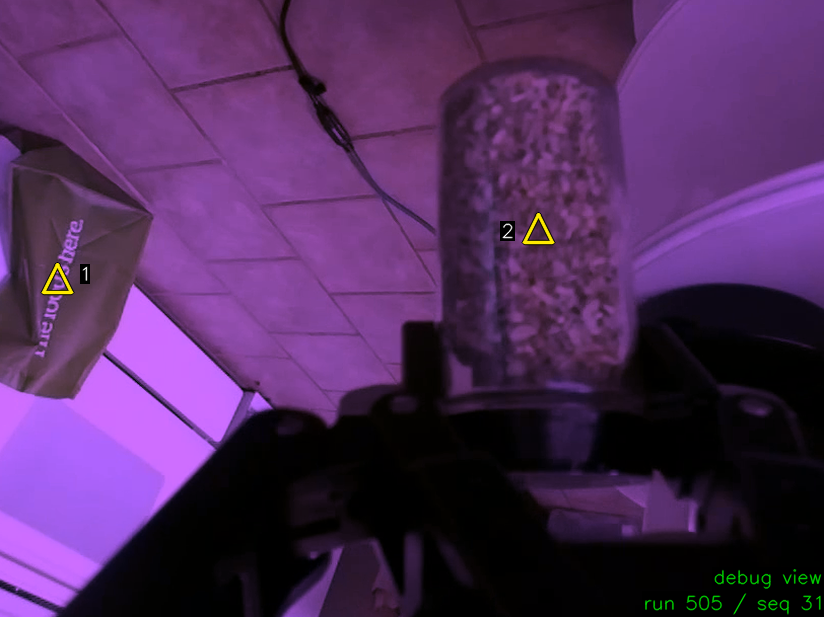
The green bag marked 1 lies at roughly 160 cm from the camera.
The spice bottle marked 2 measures 4 cm across.
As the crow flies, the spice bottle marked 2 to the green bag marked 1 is 164 cm.
